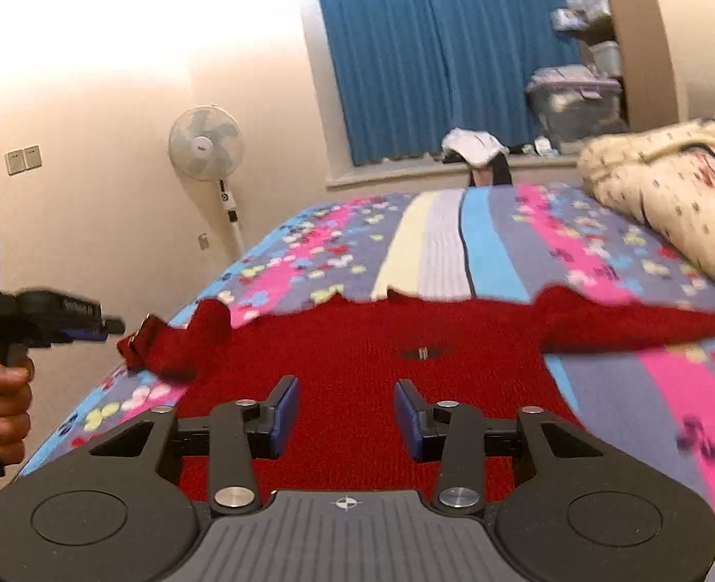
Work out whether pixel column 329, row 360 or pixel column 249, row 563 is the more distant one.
Pixel column 329, row 360.
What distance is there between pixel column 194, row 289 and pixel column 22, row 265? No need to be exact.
1089 millimeters.
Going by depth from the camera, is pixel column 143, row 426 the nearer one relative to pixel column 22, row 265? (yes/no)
Yes.
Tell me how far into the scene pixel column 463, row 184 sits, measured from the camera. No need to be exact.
1989 millimeters.
